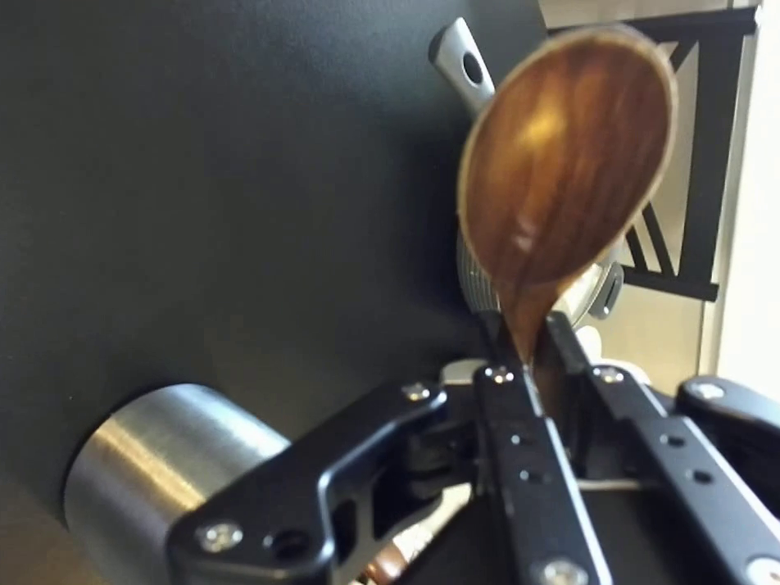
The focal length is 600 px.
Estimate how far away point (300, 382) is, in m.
0.516
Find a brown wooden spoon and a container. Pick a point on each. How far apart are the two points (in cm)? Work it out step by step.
Brown wooden spoon: pixel (570, 156), depth ≈ 14.8 cm
Container: pixel (159, 467), depth ≈ 34.8 cm
Difference in the image plane ≈ 23.0 cm
Depth difference = 34.8 - 14.8 = 20.0 cm
Distance = √(difference in the image plane² + depth difference²) = √(23.0² + 20.0²) = 30.5 cm
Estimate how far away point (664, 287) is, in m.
1.016
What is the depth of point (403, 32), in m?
0.492
